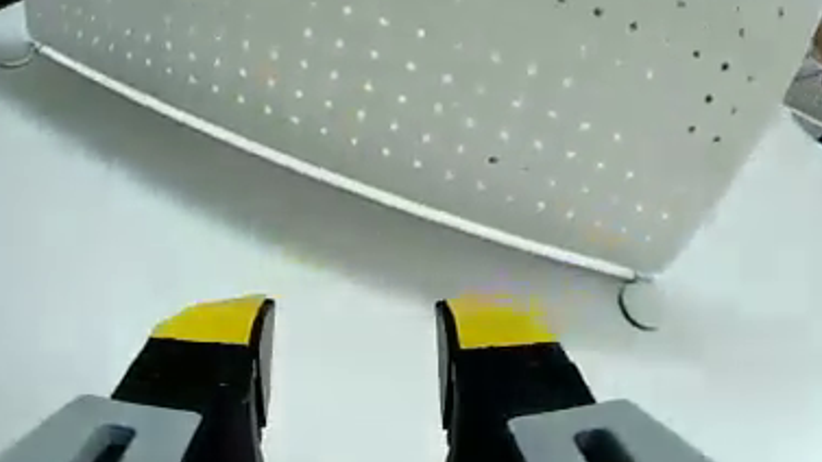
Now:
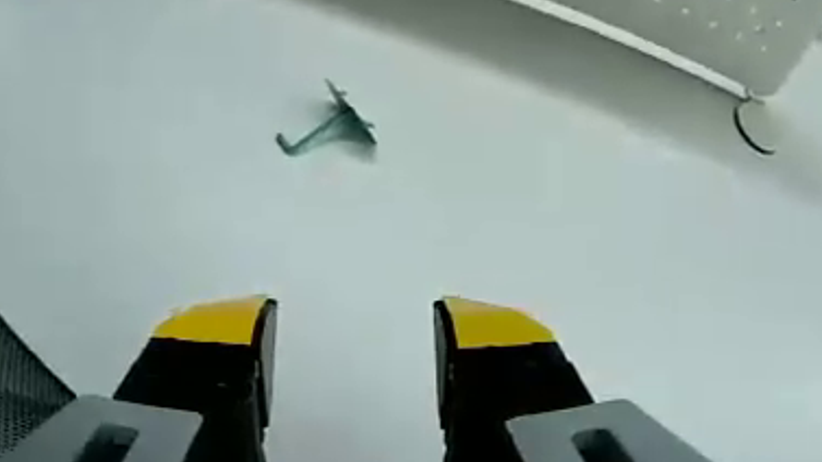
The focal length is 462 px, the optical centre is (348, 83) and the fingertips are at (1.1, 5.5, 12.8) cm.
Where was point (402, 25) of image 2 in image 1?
[282, 230]
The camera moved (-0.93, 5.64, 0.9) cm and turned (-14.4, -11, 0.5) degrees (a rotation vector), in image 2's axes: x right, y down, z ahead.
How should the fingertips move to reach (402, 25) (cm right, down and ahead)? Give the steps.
Same point in image 1: (282, 230)
Lens distortion: small
With the camera's turn undone = (282, 230) rotated by (14.4, 11, -0.5) degrees = (373, 108)
Shift in y = 108 - 25 = 83 px
Pixels from centre = 108 - 83 = 25 px
Depth = (focal length * move down - pixels from centre * move ahead) / shift = (462 * 5.64 - 25 * 0.9) / 83 = (2605.68 - 22.5) / 83 = 2583.18 / 83 = 31.1 cm
Right of the camera = (x - centre x) * depth / focal length = (402 - 348) * 31.1 / 462 = 3.6 cm
Down from the camera = (y - centre y) * depth / focal length = (25 - 83) * 31.1 / 462 = -3.9 cm
From the fingertips = (right, down, depth) - fingertips = (3.6, -3.9, 31.1) - (1.1, 5.5, 12.8) = (2.5, -9.4, 18.3) cm
Would closing now pinch that exact spot? no
